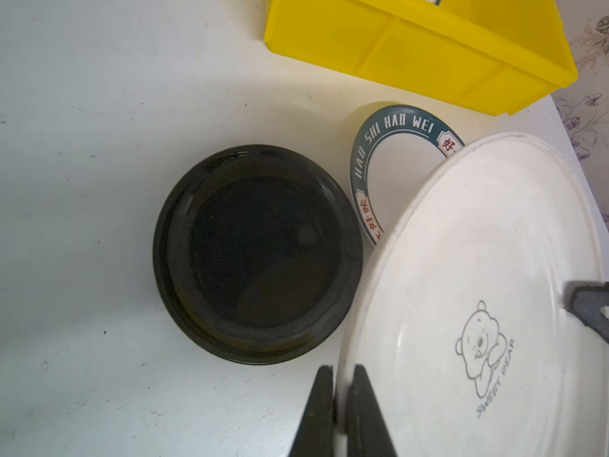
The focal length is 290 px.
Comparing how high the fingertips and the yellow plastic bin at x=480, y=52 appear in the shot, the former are lower.
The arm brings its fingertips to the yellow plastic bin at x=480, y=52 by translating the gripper 14.2 centimeters to the right, 9.2 centimeters up and 26.9 centimeters forward.
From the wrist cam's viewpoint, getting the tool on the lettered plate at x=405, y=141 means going up.
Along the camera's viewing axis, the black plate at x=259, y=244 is 22.4 centimeters out.
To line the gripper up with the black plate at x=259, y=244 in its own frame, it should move 6.1 centimeters to the left and 3.1 centimeters down.
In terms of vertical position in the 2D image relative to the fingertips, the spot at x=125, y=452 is further down.
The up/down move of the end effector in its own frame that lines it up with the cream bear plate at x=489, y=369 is 4.4 centimeters down.
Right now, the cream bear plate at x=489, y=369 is 9.5 centimeters from the gripper tips.
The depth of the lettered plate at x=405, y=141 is 32.1 centimeters.
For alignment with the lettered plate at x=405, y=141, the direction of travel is right.
